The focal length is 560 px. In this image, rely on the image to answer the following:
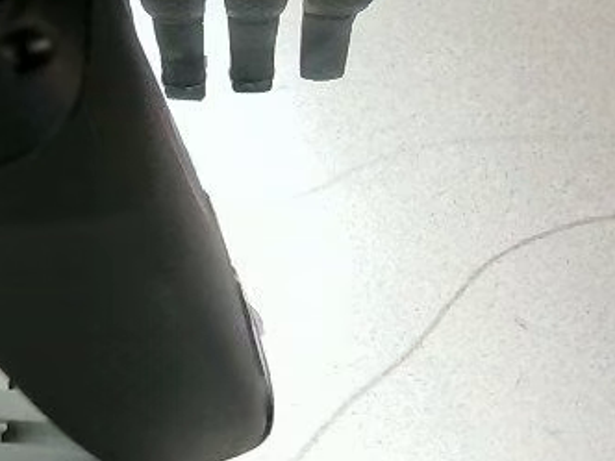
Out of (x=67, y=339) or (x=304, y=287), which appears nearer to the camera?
(x=67, y=339)

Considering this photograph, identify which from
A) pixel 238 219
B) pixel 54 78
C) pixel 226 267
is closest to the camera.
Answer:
pixel 54 78

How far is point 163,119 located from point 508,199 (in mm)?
627

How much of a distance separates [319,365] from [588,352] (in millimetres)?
285

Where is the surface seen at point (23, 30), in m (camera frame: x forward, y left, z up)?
(0.045, 0.025, 0.018)

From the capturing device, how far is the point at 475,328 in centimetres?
64.6

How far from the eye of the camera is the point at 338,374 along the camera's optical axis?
618mm

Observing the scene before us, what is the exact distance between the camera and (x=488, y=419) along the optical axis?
0.653 m

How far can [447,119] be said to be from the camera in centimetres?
63.2

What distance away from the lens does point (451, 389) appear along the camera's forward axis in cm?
64.3

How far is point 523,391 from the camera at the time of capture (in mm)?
659

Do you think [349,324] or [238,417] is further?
[349,324]

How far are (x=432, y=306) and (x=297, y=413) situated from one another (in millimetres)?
181

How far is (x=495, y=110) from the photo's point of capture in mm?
642

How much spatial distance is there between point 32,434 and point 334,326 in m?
0.532

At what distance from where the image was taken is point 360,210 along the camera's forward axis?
2.020ft

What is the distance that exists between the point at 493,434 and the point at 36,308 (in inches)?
26.10

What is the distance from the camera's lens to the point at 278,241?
1.966ft

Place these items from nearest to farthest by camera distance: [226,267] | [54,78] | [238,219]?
[54,78], [226,267], [238,219]

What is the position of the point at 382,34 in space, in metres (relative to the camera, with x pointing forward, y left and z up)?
(0.615, -0.079, 0.213)

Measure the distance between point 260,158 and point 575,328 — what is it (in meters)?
0.378

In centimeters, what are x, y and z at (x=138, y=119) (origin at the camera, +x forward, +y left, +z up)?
(5.8, 1.8, 1.2)
